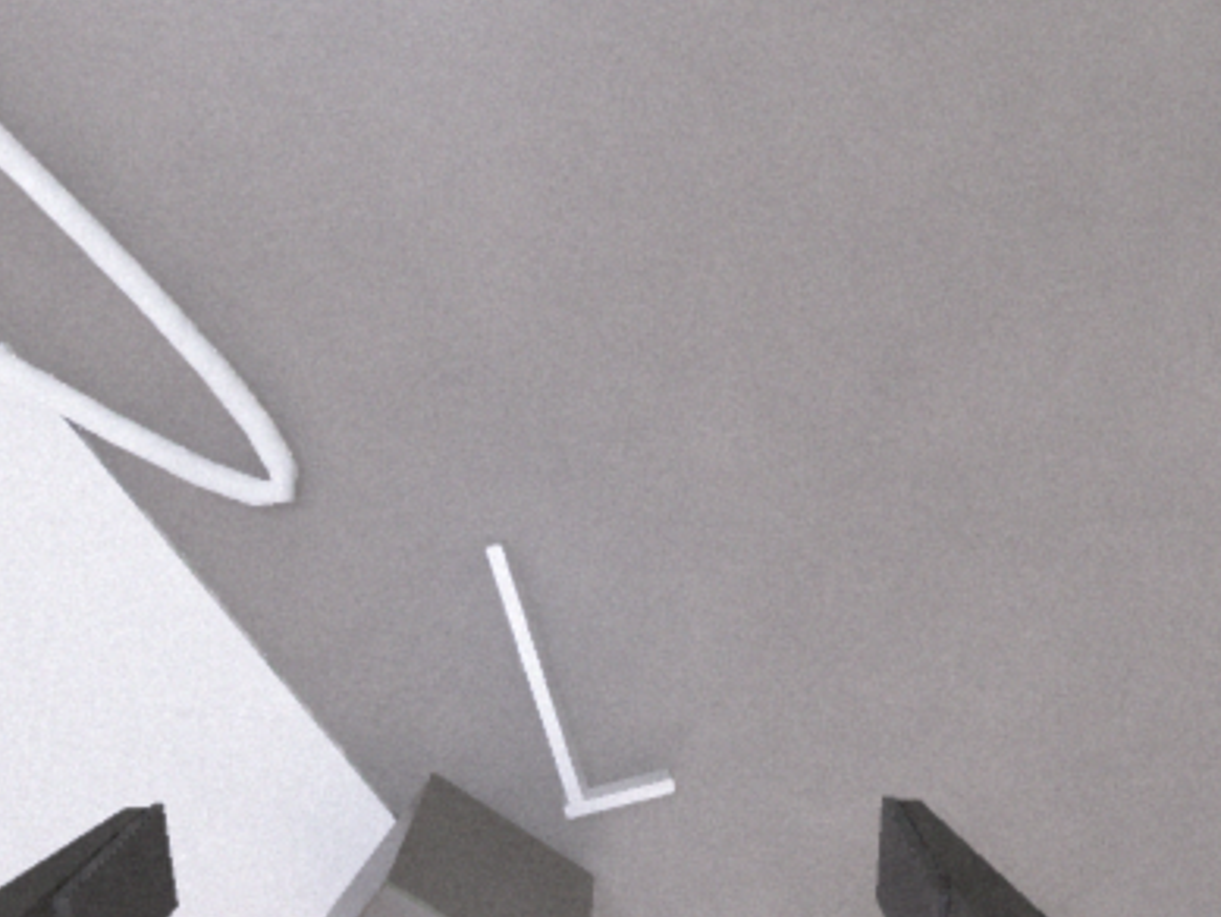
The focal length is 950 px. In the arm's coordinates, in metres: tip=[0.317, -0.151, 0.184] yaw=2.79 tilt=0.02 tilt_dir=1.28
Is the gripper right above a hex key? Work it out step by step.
Hex key: at (550, 701)
Going straight down, the gripper lands at: (566, 642)
Gap right in the picture ≈ -0.004 m
Gap up in the picture ≈ -0.013 m
Picture right, in the arm's axes = (cos(yaw), sin(yaw)) = (cos(2.79), sin(2.79)) = (-0.939, 0.344)
Picture up, in the arm's axes = (-sin(yaw), cos(yaw)) = (-0.344, -0.939)
Move = gap right × picture right + gap up × picture up = -0.004 × (-0.939, 0.344) + (-0.013) × (-0.344, -0.939) = (0.008, 0.011) m
Goal = tip + move = (0.317, -0.151) + (0.008, 0.011) = (0.325, -0.140) m
Distance to move = √(0.008² + 0.011²) = 0.014 m
Lined up (within 0.02 m)? 0.014 < 0.02, so yes
